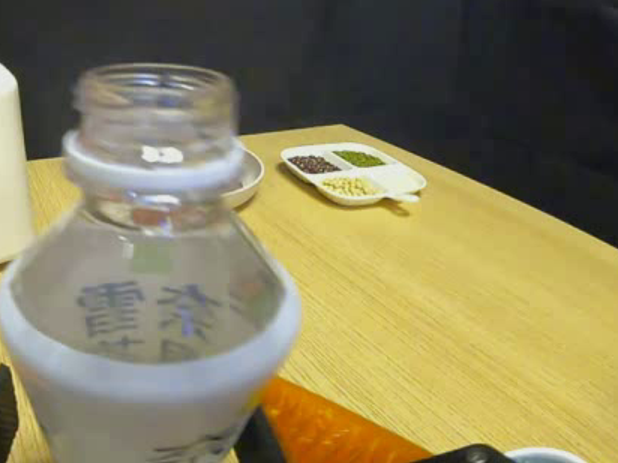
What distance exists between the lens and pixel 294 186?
1.840ft

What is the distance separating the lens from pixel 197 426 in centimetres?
9.0

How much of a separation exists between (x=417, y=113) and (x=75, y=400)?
3.439ft

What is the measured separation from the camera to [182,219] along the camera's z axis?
3.36 inches

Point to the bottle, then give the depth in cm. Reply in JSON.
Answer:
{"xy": [146, 333], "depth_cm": 8.1}

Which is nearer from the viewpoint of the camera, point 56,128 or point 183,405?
point 183,405

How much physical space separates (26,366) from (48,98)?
573 millimetres

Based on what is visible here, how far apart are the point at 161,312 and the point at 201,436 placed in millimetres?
36

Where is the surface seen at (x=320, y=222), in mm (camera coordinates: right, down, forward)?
(12, -10, 490)

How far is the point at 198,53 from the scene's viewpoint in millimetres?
641

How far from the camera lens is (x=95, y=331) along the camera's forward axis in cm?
7.9

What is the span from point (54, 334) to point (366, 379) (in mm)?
253

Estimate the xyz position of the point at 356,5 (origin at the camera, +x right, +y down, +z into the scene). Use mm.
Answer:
(113, -443, 791)

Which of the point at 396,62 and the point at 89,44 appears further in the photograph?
the point at 396,62

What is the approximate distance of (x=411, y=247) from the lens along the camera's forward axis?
0.47m

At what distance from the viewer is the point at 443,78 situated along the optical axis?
105.0cm

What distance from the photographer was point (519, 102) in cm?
101.6

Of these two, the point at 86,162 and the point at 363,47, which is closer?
the point at 86,162
